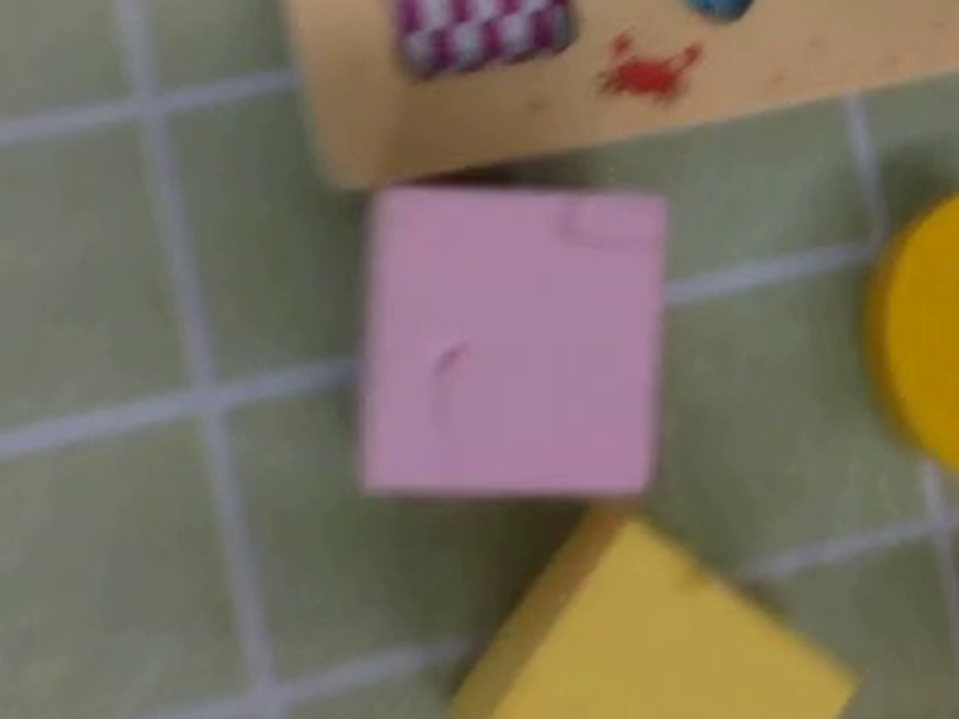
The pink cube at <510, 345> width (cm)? In reality, the pink cube at <510, 345> is 3.6 centimeters wide.
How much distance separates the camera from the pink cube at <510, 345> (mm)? The distance from the camera to the pink cube at <510, 345> is 235 millimeters.
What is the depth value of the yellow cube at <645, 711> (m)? Relative to the camera, the yellow cube at <645, 711> sits at a depth of 0.235 meters.
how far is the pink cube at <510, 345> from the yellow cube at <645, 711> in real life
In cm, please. Straight-line distance, the yellow cube at <645, 711> to the pink cube at <510, 345>: 4.8 centimeters.
